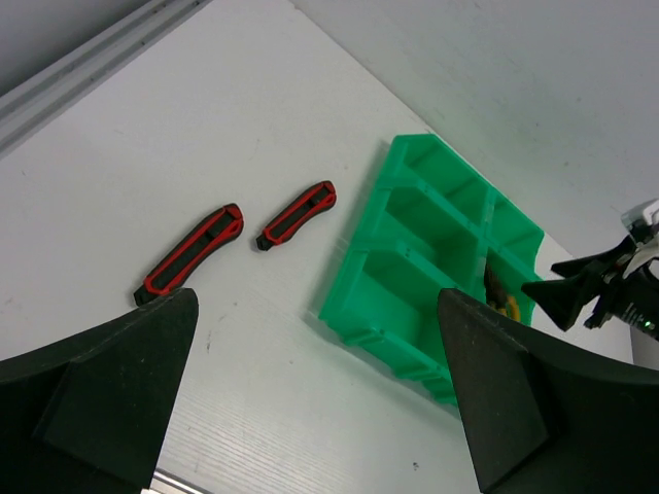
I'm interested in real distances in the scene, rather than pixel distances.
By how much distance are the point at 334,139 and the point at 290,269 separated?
0.239 m

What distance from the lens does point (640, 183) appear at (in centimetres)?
73.0

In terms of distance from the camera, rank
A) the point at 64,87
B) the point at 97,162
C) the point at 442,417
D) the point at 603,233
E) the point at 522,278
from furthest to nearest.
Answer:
1. the point at 603,233
2. the point at 522,278
3. the point at 442,417
4. the point at 64,87
5. the point at 97,162

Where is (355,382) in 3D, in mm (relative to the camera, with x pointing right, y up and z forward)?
(29, -158, 489)

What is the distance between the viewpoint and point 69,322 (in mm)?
356

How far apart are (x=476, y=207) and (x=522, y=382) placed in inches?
24.06

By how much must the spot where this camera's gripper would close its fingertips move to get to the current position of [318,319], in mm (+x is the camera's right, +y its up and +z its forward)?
(-11, -65, 344)

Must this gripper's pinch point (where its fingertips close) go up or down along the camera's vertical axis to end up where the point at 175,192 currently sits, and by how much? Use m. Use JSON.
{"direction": "up", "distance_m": 0.084}

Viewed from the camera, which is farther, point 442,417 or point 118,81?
point 442,417

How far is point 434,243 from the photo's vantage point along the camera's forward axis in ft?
2.107

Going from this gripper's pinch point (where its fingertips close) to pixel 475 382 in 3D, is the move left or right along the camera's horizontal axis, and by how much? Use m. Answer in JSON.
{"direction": "right", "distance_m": 0.046}

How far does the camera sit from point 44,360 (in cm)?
8.1

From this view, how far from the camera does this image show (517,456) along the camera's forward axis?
0.087 metres

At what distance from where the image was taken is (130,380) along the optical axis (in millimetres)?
101

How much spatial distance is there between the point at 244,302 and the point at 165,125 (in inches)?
9.18

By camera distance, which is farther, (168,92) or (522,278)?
(522,278)

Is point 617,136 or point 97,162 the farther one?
point 617,136

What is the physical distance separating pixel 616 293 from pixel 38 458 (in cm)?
51.2

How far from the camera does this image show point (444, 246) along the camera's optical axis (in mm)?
638

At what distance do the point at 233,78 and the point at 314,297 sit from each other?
32.8 centimetres

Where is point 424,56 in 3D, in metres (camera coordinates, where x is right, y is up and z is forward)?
(0.159, 0.339, 0.688)

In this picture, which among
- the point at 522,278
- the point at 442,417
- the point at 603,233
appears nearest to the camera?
the point at 442,417

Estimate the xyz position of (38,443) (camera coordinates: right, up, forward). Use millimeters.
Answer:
(-51, -33, 70)

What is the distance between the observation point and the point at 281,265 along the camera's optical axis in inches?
19.47

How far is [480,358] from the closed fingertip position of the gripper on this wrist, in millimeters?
63

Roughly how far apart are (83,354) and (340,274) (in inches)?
16.56

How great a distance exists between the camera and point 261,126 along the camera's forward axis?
55.7 centimetres
